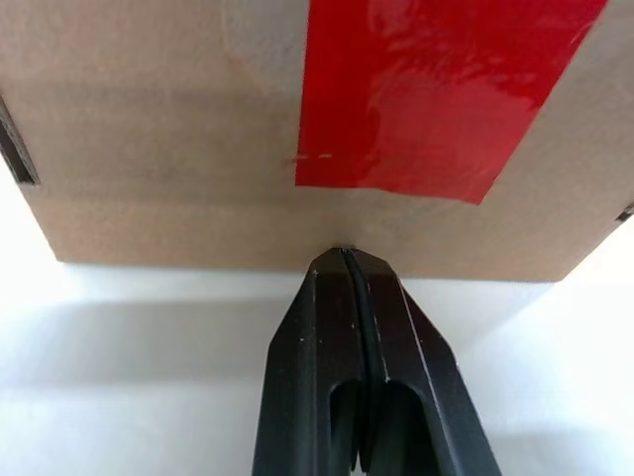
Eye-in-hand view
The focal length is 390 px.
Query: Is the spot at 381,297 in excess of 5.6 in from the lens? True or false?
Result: False
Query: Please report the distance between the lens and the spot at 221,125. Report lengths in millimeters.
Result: 69 mm
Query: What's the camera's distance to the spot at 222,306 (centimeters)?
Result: 10 cm
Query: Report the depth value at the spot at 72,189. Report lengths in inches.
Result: 3 in
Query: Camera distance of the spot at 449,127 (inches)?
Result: 3 in
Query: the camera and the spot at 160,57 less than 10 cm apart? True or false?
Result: True
